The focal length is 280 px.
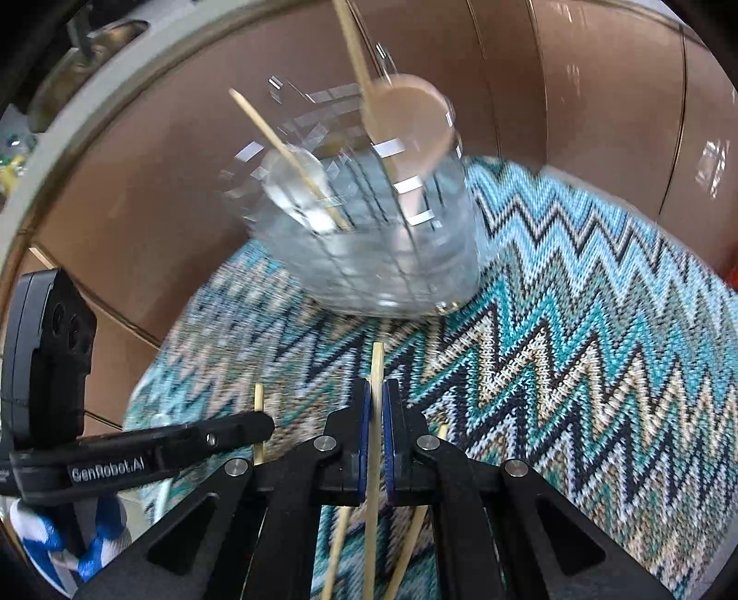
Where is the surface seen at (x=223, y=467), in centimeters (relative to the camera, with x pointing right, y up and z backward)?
(-4.2, -4.2, -6.2)

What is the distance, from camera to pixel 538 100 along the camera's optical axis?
55.6 cm

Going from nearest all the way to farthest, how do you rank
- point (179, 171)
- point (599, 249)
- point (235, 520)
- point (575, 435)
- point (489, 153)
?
1. point (235, 520)
2. point (575, 435)
3. point (599, 249)
4. point (179, 171)
5. point (489, 153)

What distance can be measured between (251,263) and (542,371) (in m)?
0.310

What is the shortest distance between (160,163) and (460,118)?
1.811 feet

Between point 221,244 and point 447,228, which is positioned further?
point 221,244

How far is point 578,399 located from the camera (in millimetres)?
134

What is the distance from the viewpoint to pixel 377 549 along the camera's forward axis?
125 mm

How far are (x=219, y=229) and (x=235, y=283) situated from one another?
0.117 m

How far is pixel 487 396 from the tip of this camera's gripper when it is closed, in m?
0.073

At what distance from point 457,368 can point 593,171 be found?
925mm

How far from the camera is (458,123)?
481mm

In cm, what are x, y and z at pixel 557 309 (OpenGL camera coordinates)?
(12.6, 0.3, -16.7)

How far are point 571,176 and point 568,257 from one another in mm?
851

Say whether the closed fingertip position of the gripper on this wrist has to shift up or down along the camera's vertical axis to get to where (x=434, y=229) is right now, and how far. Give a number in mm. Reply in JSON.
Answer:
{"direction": "up", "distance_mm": 78}

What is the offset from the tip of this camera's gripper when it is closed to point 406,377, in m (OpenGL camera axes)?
(0.019, -0.004, -0.052)

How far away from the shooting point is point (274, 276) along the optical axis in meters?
0.282

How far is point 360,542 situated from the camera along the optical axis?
130mm

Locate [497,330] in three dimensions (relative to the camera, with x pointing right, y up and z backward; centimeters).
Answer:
(8.1, -1.1, -17.6)

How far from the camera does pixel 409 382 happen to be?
0.584 feet

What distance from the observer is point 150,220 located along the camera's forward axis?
0.274 metres

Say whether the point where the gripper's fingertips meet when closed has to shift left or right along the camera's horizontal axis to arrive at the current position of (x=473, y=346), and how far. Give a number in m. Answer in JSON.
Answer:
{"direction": "right", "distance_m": 0.063}

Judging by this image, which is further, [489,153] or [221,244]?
[489,153]

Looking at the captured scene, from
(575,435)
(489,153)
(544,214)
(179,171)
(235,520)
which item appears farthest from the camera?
(489,153)

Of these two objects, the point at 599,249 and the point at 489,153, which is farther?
the point at 489,153

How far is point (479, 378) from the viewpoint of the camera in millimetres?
164

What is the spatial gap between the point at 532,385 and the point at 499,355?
0.030 meters
